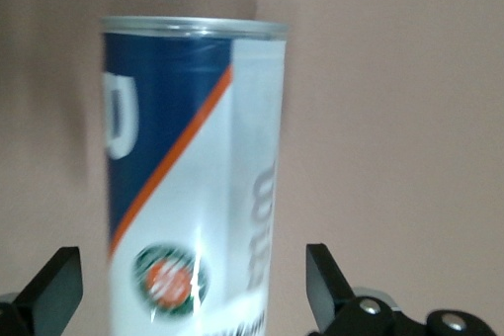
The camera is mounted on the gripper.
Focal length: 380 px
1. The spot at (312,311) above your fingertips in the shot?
no
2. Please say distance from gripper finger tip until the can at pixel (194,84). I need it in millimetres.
84
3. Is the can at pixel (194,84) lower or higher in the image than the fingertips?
higher
